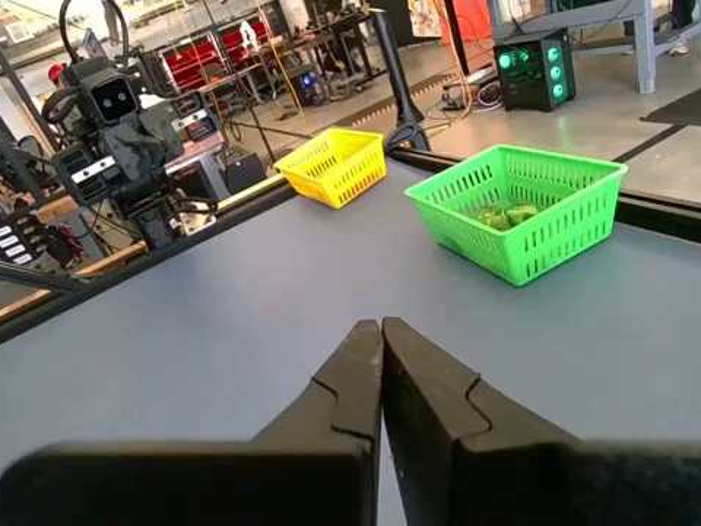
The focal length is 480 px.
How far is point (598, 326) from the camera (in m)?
0.298
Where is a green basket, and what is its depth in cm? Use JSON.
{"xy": [511, 174], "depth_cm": 46.0}
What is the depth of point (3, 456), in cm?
42.2
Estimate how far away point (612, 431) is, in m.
0.236
